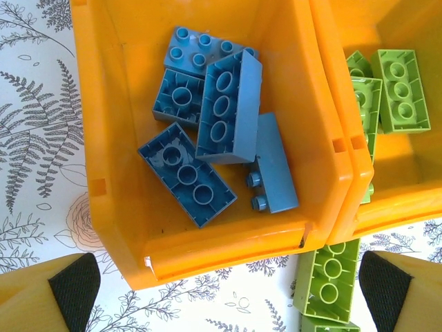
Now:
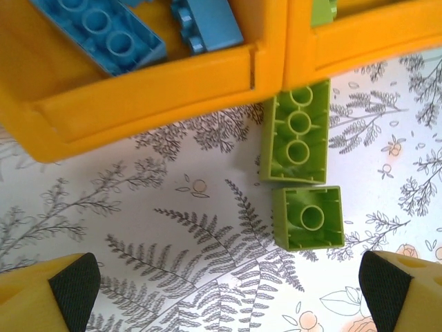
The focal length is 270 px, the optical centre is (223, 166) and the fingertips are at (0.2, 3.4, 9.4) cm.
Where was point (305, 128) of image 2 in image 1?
[337, 273]
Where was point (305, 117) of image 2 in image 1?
[337, 263]
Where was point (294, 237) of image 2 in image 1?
out of view
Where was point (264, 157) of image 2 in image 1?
[301, 292]
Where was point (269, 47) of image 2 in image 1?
[321, 227]
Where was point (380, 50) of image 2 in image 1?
[403, 220]
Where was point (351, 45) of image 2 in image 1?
[381, 218]
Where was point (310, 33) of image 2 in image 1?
[353, 218]
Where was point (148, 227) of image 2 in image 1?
out of view
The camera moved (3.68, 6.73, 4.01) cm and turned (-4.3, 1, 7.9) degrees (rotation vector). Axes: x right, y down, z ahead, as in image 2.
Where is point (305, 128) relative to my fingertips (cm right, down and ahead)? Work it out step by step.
Match in image 1: (337, 273)
Lens distortion: small
Without the rotation = (337, 273) rotated by (4.3, -1, -7.9) degrees = (341, 234)
Shift in y = 234 - 128 = 106 px
Pixels from centre = 234 - 166 = 68 px
Depth = (focal length * move down - pixels from centre * move ahead) / shift = (270 * 6.73 - 68 * 4.01) / 106 = (1817.1 - 272.68) / 106 = 1544.42 / 106 = 14.6 cm
Right of the camera = (x - centre x) * depth / focal length = (305 - 223) * 14.6 / 270 = 4.4 cm
Down from the camera = (y - centre y) * depth / focal length = (128 - 166) * 14.6 / 270 = -2.1 cm
From the fingertips = (right, down, depth) - fingertips = (4.4, -2.1, 14.6) - (0.2, 3.4, 9.4) = (4.2, -5.5, 5.2) cm
Is that point where the fingertips would close? no
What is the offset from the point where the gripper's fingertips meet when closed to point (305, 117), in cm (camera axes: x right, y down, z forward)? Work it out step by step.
Match in image 1: (337, 263)
Lens distortion: small
Without the rotation = (337, 263) rotated by (4.3, -1, -7.9) degrees = (340, 225)
Shift in y = 225 - 117 = 108 px
Pixels from centre = 225 - 166 = 59 px
Depth = (focal length * move down - pixels from centre * move ahead) / shift = (270 * 6.73 - 59 * 4.01) / 108 = (1817.1 - 236.59) / 108 = 1580.51 / 108 = 14.6 cm
Right of the camera = (x - centre x) * depth / focal length = (305 - 223) * 14.6 / 270 = 4.4 cm
Down from the camera = (y - centre y) * depth / focal length = (117 - 166) * 14.6 / 270 = -2.6 cm
From the fingertips = (right, down, depth) - fingertips = (4.4, -2.6, 14.6) - (0.2, 3.4, 9.4) = (4.2, -6.0, 5.2) cm
Is that point where the fingertips would close? no
